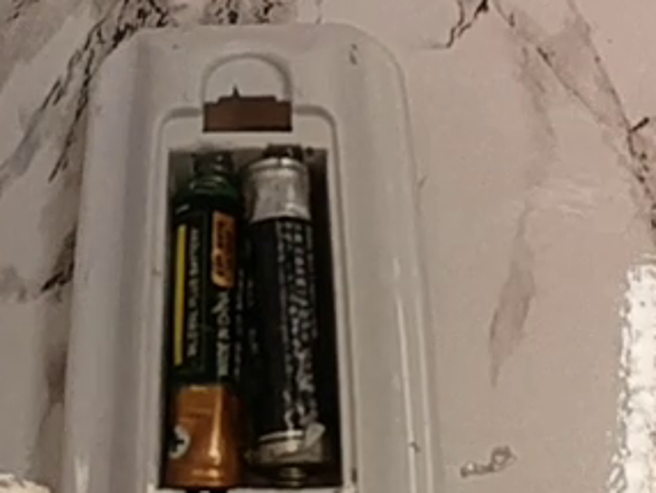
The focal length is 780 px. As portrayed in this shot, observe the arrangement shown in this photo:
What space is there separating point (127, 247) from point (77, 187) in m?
0.031

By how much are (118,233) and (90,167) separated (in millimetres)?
13

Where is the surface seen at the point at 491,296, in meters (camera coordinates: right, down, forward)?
(0.026, 0.008, 0.122)

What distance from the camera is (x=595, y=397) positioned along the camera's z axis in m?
0.116

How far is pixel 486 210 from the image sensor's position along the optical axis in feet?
0.422

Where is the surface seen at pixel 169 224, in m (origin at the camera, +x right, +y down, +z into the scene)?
(-0.021, -0.003, 0.102)

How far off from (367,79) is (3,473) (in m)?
0.079

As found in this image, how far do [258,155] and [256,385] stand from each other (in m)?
0.032

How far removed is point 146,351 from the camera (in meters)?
0.093

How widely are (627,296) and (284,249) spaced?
62mm

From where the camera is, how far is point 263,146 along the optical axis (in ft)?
0.346

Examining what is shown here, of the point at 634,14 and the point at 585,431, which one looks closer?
the point at 585,431

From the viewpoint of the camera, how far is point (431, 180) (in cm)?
13.0

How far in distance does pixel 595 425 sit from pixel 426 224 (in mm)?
42

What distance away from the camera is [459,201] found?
0.129 m

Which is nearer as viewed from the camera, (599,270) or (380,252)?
(380,252)

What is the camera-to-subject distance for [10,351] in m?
0.111

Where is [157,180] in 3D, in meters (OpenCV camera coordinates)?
(-0.023, -0.009, 0.103)

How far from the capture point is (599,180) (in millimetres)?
133

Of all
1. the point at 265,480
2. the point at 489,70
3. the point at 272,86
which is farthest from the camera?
the point at 489,70

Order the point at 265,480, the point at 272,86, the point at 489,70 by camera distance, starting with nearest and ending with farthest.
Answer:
1. the point at 265,480
2. the point at 272,86
3. the point at 489,70

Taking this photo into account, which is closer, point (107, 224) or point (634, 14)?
point (107, 224)

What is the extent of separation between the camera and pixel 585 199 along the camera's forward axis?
0.431 ft
